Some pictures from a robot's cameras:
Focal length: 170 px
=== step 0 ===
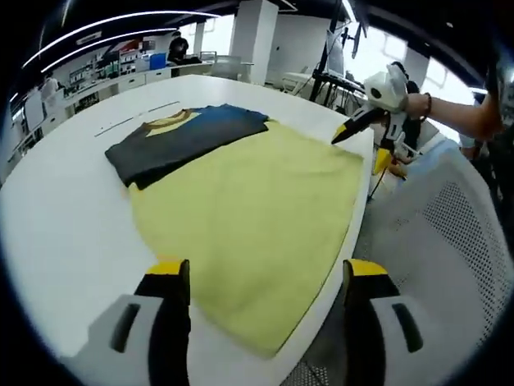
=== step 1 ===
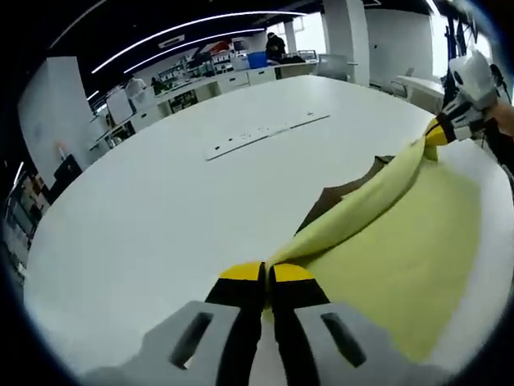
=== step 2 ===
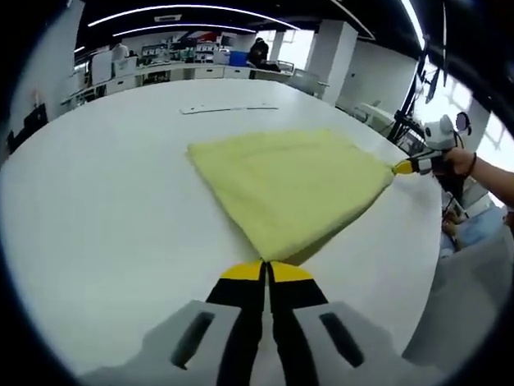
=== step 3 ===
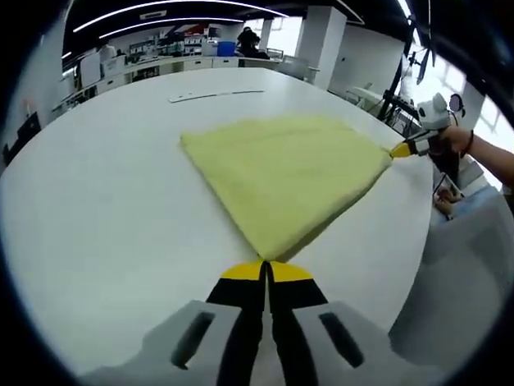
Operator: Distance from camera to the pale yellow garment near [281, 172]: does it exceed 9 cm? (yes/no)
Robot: yes
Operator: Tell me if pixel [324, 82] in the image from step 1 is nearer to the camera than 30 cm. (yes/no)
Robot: no
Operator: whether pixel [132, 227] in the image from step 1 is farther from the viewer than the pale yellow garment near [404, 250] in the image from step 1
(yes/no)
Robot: yes
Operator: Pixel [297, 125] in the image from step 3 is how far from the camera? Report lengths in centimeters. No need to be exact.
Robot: 31 cm
